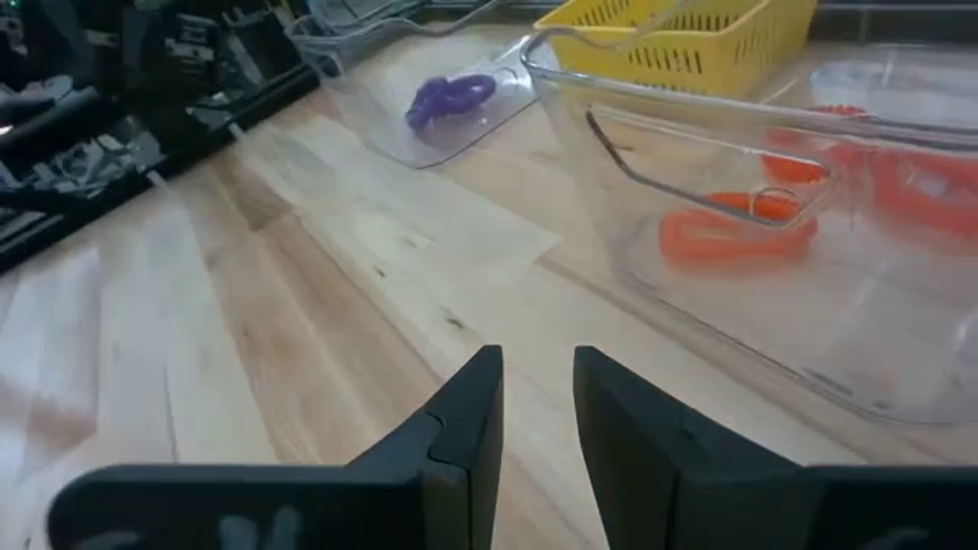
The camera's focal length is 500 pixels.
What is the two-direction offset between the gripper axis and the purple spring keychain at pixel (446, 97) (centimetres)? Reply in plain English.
The sideways and vertical offset from the gripper's axis to the purple spring keychain at pixel (446, 97) is 4.9 cm to the left and 5.1 cm up.
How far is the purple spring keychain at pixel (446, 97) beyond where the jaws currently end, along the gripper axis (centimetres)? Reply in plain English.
Ignoring sideways offset, the purple spring keychain at pixel (446, 97) is ahead of the fingertips along the gripper's pointing direction by 34.8 cm.
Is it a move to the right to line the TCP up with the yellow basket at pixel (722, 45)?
Yes.
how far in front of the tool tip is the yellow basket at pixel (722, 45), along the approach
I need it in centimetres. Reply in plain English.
Depth-wise, along the approach, the yellow basket at pixel (722, 45) lies in front of the fingers by 18.4 cm.
